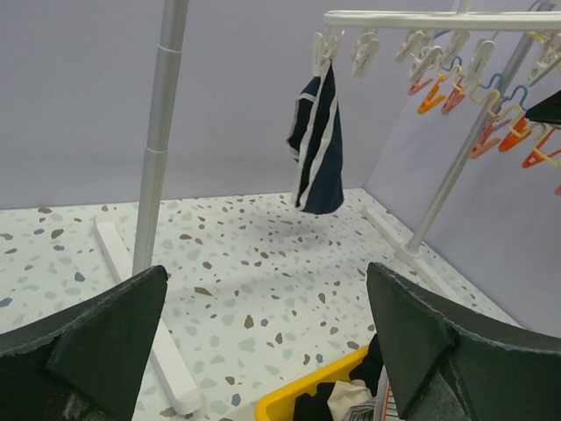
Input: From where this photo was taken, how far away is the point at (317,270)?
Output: about 68.8 centimeters
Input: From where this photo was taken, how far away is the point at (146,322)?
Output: about 12.5 centimeters
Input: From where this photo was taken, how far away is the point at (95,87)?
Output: about 53.9 centimeters
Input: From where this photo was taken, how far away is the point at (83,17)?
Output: about 48.1 centimeters
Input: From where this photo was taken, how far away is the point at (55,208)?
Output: about 60.6 centimeters
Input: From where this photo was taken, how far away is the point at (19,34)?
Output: about 45.9 centimeters
